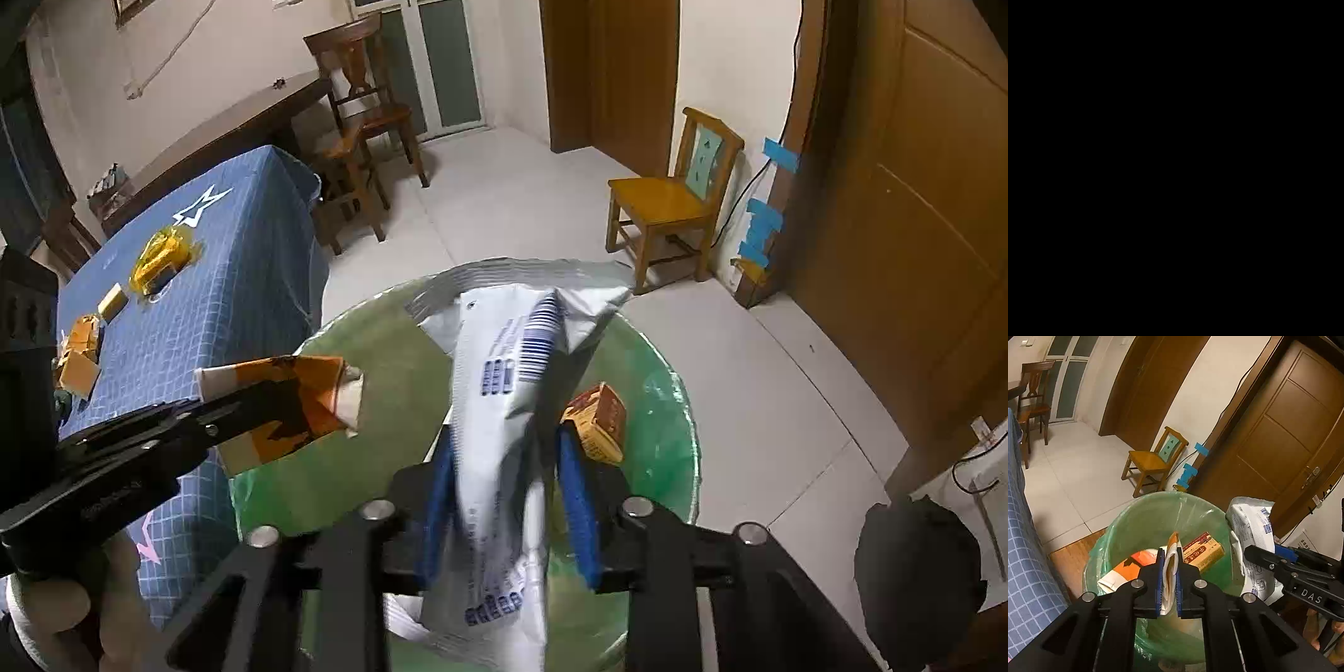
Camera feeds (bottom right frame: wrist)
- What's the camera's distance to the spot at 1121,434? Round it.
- 2.1 meters.
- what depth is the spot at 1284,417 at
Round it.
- 1.0 meters.
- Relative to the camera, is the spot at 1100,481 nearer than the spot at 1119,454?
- Yes.
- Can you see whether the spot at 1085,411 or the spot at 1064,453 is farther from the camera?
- The spot at 1085,411.
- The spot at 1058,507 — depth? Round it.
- 1.0 meters.
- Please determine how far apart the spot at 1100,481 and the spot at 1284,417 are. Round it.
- 1.8 meters.
